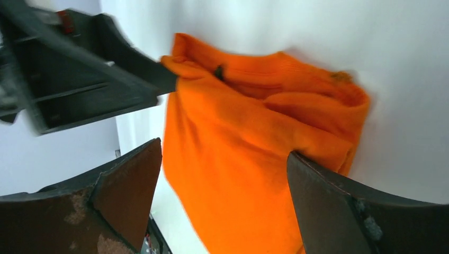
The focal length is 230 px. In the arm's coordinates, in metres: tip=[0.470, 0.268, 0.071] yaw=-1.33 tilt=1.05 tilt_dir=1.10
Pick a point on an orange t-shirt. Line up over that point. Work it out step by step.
Orange t-shirt: at (284, 106)
Spot straight below the gripper: (248, 146)
Error right in the picture ≈ 0.021 m
Error up in the picture ≈ 0.031 m
Picture right, in the arm's axes = (cos(yaw), sin(yaw)) = (cos(-1.33), sin(-1.33)) = (0.238, -0.971)
Picture up, in the arm's axes = (-sin(yaw), cos(yaw)) = (0.971, 0.238)
Move = error right × picture right + error up × picture up = 0.021 × (0.238, -0.971) + 0.031 × (0.971, 0.238) = (0.035, -0.013) m
Goal = tip + move = (0.470, 0.268) + (0.035, -0.013) = (0.505, 0.255) m
Length of the move = √(0.035² + (-0.013)²) = 0.037 m
Lined up already (within 0.02 m)? 0.037 ≥ 0.02, so no
